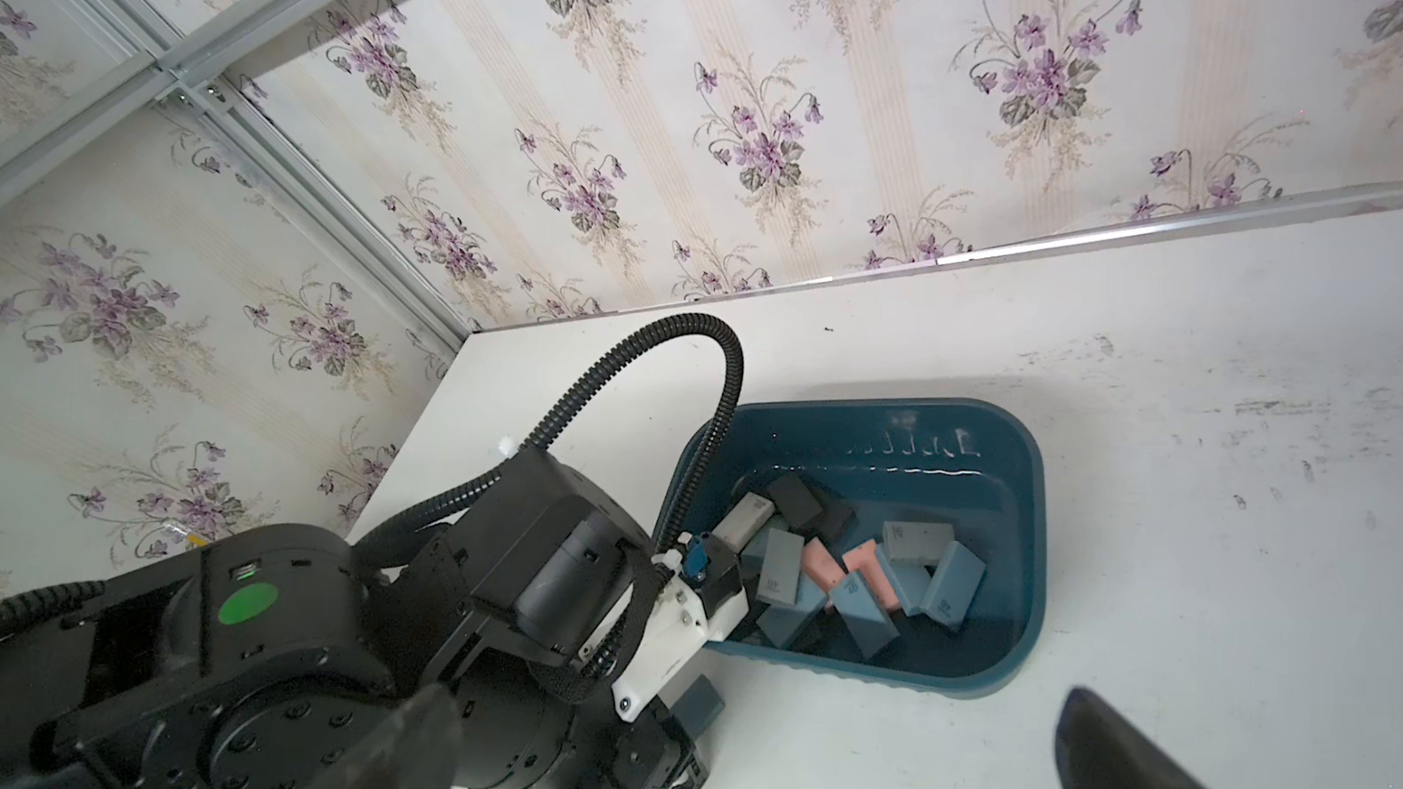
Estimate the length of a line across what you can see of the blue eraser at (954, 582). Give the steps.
Physical size ≈ 4.4 cm
Edge pixels: (938, 621), (969, 550)
Size in pixels = sqrt((969 - 938)^2 + (621 - 550)^2) = 77 px
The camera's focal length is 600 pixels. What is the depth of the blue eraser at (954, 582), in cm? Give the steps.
Distance from the camera = focal length * physical size / size in pixels = 600 * 4.4 / 77 = 34.3 cm
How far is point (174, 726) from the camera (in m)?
0.158
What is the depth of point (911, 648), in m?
0.364
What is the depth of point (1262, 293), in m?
0.414
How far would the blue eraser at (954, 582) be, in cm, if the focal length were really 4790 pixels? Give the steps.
Distance from the camera = focal length * physical size / size in pixels = 4790 * 4.4 / 77 = 273.7 cm
